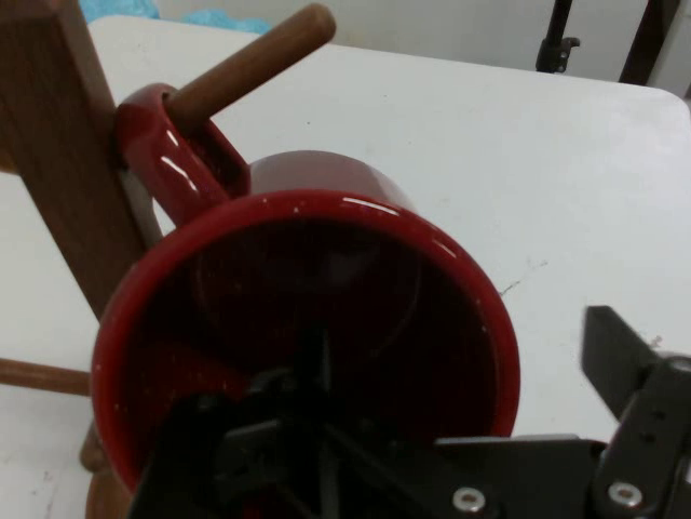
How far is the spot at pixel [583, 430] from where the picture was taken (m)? 0.396 meters
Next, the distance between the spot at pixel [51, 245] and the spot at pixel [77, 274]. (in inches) 13.5 inches
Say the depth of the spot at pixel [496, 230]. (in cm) 50.2 centimeters
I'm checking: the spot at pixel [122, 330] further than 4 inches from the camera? yes
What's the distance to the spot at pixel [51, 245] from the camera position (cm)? 49.6 centimeters
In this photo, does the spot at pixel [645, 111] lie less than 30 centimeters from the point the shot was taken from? no
